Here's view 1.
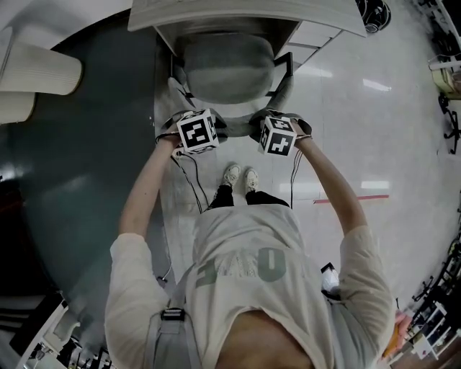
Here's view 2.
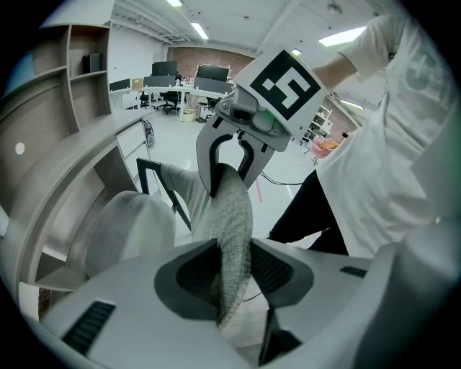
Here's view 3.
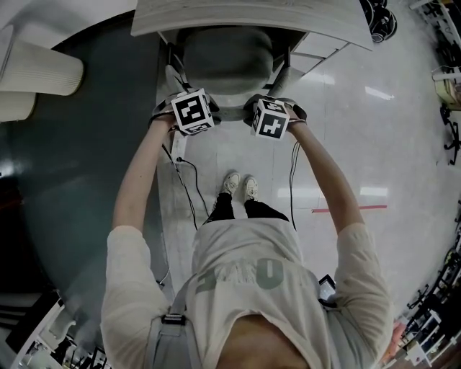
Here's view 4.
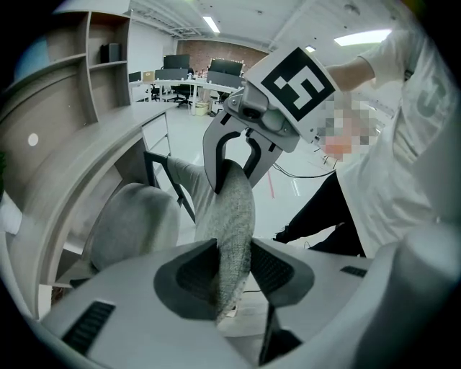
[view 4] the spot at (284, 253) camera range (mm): 67
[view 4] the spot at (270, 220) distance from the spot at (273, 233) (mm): 141
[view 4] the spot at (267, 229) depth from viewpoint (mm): 970
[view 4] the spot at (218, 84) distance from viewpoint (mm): 1749
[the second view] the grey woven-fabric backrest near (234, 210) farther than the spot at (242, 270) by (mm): 31
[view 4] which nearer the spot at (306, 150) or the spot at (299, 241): spot at (299, 241)
